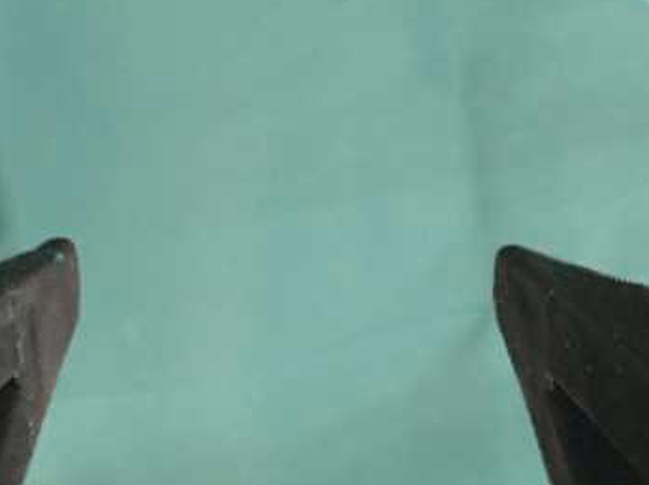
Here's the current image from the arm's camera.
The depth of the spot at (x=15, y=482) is 142 millimetres.
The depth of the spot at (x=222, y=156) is 425 millimetres.
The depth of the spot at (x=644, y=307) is 130 millimetres.
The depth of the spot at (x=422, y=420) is 493 millimetres.
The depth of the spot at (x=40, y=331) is 148 millimetres.
